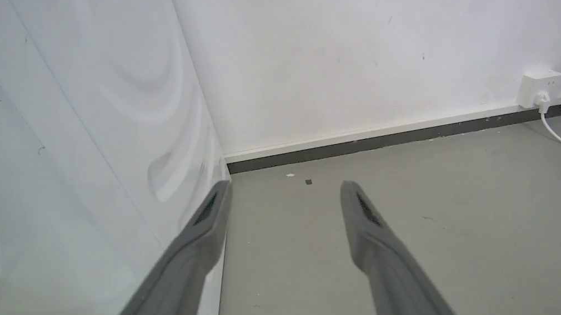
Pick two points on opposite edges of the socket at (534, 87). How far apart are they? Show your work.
Real size ≈ 9.2 cm
Endpoints: (521, 83), (554, 94)
Size in pixels = sqrt((554 - 521)^2 + (94 - 83)^2) = 35 px
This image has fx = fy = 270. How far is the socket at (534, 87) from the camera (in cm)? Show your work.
Distance = focal length * real size / size in pixels = 270 * 9.2 / 35 = 71.0 cm
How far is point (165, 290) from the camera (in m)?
0.065
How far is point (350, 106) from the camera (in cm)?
73.7
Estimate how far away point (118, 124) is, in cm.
28.8
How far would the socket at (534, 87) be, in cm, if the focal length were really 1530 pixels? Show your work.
Distance = focal length * real size / size in pixels = 1530 * 9.2 / 35 = 402.2 cm
